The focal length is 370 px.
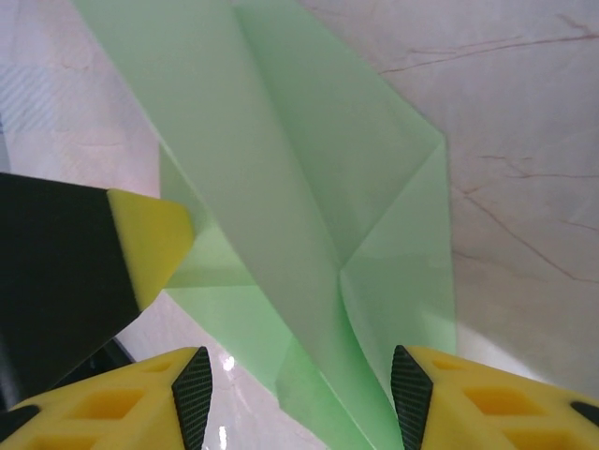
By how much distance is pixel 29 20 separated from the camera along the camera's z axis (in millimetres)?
289

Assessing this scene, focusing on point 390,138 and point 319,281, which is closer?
point 390,138

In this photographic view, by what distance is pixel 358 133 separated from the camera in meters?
0.113

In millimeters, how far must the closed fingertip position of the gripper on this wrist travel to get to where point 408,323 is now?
42

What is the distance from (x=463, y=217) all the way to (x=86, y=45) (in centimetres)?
24.7

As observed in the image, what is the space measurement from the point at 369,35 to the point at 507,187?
0.056m

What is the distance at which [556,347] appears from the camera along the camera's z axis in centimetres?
8.9

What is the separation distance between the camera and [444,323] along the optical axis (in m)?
0.108

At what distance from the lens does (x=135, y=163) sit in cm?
22.0

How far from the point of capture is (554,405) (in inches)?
2.40

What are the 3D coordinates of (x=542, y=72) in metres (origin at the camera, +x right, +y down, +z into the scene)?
(0.054, -0.033, 0.079)

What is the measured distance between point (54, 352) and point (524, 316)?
119 millimetres

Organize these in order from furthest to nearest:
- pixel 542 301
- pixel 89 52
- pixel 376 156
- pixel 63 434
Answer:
1. pixel 89 52
2. pixel 376 156
3. pixel 542 301
4. pixel 63 434

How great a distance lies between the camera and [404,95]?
0.330 ft

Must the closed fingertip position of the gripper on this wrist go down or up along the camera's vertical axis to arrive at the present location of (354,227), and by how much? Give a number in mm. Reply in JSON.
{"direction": "up", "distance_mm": 35}

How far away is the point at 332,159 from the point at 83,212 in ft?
0.246

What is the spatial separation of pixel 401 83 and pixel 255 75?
0.188ft

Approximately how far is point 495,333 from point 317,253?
5.9 centimetres

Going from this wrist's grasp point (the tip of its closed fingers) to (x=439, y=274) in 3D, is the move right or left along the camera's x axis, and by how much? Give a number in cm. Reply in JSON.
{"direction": "right", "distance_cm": 4.0}

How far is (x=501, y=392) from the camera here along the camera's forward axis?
0.224ft

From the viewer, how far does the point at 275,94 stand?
13.2 cm

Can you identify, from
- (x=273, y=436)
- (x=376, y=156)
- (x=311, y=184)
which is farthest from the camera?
(x=273, y=436)

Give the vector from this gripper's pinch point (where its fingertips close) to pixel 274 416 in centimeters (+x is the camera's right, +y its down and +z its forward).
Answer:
(-1.2, 5.9, 8.7)

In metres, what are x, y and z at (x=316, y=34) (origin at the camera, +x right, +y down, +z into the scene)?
(0.007, -0.060, 0.115)

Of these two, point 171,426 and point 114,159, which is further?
point 114,159

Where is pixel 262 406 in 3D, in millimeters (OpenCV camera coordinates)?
(-17, 91, 186)

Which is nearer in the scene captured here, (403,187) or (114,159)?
(403,187)
